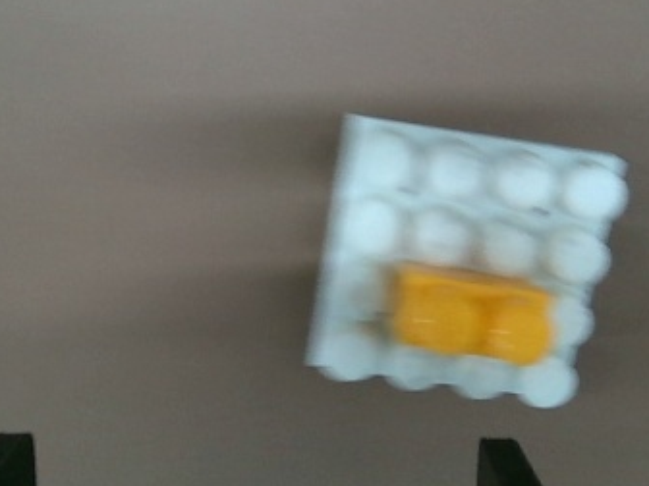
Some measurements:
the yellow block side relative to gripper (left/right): right
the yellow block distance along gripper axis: 15 cm
